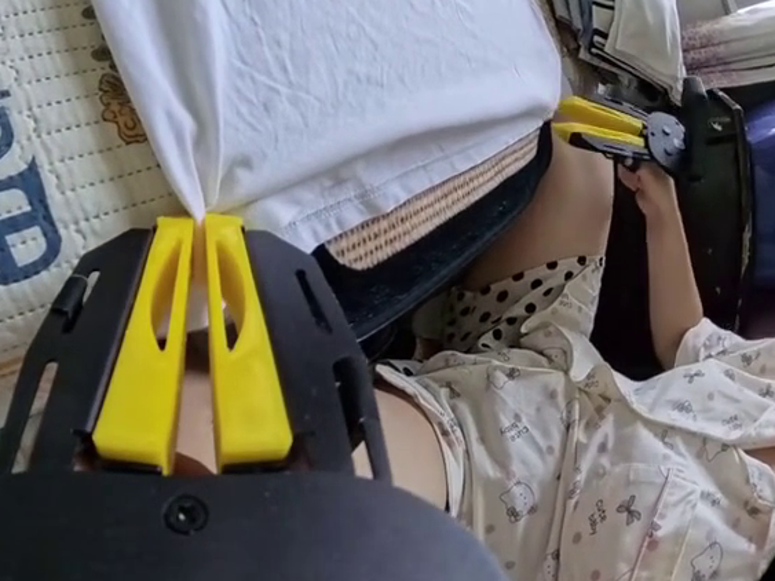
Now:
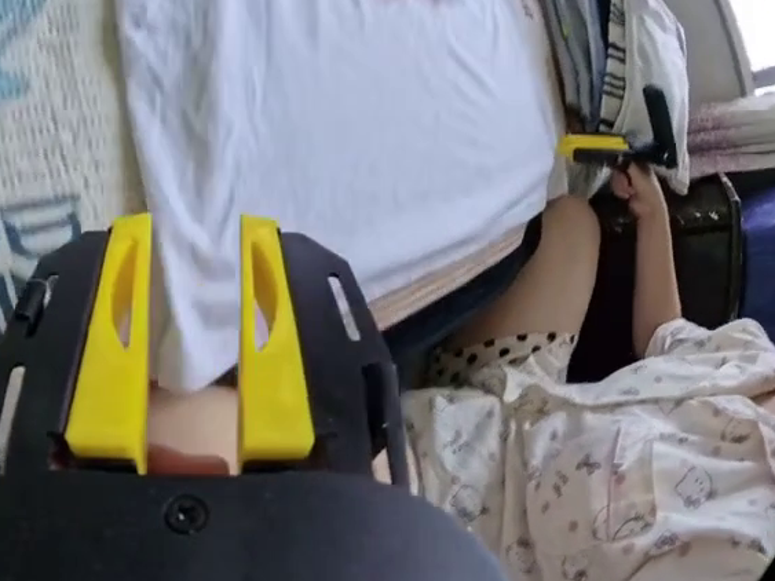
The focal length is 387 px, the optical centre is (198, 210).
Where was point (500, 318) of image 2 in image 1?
[527, 241]
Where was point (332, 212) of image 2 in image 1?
[332, 99]
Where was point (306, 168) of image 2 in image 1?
[292, 47]
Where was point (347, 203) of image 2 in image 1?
[348, 88]
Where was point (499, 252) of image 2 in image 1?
[516, 161]
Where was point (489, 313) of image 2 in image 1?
[512, 240]
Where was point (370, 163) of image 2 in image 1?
[368, 46]
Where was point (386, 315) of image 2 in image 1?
[413, 230]
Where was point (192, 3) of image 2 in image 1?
out of view
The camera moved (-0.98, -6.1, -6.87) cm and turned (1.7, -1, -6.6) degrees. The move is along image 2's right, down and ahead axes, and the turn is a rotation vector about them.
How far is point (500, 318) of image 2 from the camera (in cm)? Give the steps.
Match in image 1: (527, 241)
Lens distortion: too large to triangulate
Depth by eye ~ 55.7 cm
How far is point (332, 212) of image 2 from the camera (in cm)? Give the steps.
Match in image 1: (332, 99)
Lens distortion: too large to triangulate
Depth by eye ~ 32.7 cm
